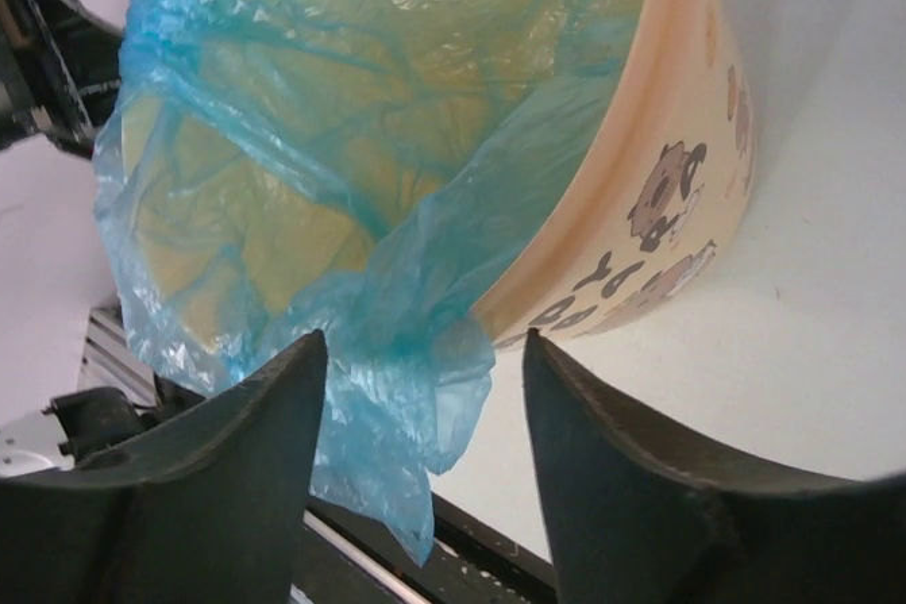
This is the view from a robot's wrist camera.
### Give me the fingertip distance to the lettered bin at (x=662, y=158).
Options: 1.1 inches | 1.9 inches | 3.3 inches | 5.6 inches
3.3 inches

